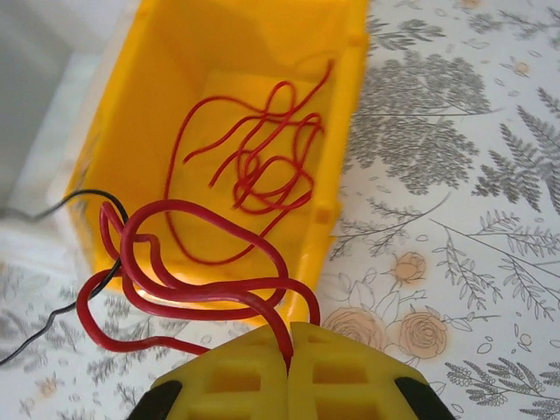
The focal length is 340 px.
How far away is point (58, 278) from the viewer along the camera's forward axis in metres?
0.231

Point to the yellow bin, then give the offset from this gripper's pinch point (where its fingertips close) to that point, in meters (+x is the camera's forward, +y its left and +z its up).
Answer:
(350, 105), offset (0.062, -0.030, 0.083)

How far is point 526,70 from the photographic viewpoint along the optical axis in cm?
23.3

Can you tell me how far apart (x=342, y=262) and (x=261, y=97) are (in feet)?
0.420

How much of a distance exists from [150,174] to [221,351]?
0.514 feet

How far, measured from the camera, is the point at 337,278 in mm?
212

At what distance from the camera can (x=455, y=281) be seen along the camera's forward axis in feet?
0.670

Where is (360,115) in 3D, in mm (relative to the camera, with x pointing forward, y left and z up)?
(238, -55, 66)

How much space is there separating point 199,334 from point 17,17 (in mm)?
242

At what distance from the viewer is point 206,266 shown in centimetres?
21.5

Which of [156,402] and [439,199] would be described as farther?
[439,199]

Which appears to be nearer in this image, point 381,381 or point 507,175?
point 381,381

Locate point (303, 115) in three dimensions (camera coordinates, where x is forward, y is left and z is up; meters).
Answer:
(0.238, -0.014, 0.065)

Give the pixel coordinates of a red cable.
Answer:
[201, 293]

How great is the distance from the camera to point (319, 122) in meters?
0.231

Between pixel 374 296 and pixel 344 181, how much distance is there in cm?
7.5

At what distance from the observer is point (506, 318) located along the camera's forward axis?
19.6 cm

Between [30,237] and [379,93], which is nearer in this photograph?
[30,237]

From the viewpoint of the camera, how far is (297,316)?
16.4 centimetres
